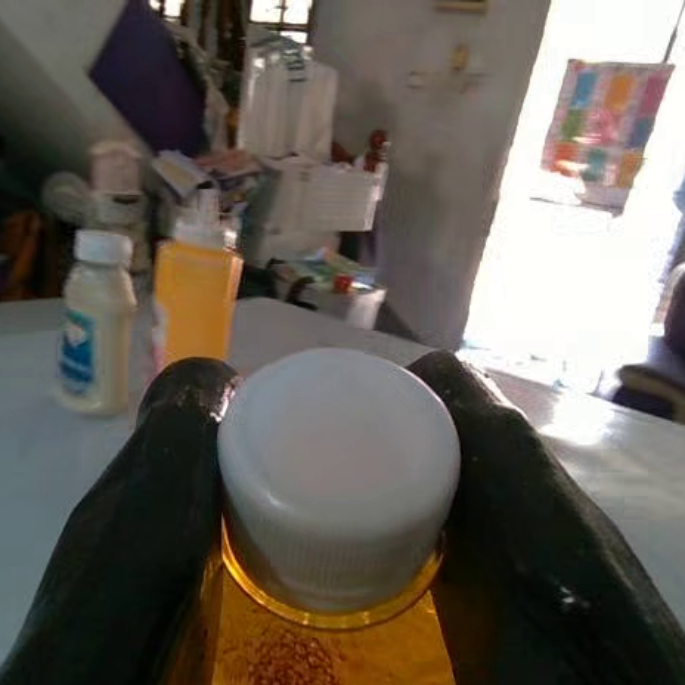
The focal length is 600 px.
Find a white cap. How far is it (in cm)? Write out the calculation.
Position in the image: (340, 449)
Endpoints: (339, 350), (339, 611)
Span in the image = 611 - 350 = 261 px
Physical span ≈ 3.1 cm
Distance = focal length · physical span / span in the image = 600 · 3.1 / 261 = 7.1 cm
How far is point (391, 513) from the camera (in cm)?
6.2
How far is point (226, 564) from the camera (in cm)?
7.2
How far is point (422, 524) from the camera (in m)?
0.063
